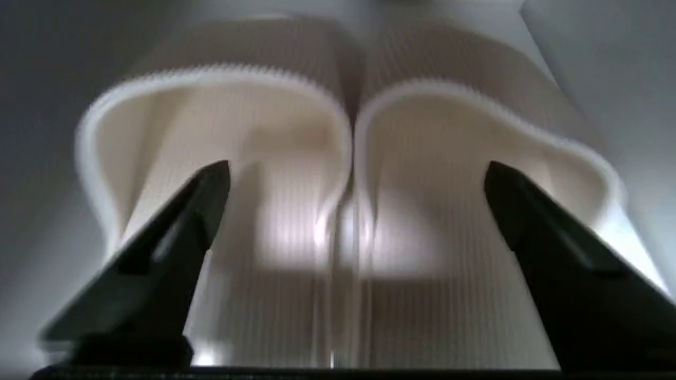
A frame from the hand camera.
**Next, the distance between the spot at [52, 122] and the spot at [63, 121]. (in centimeters) Number only.**
0.6

**Let me know the depth of the spot at [331, 19]. (in centimeters) Number only.**
24.1

**Is the gap between the camera and the spot at [63, 121] smaller than 17 centimetres? (yes/no)**
No.

**Is the spot at [52, 122] less than 9.4 centimetres from the camera? (yes/no)**
No.

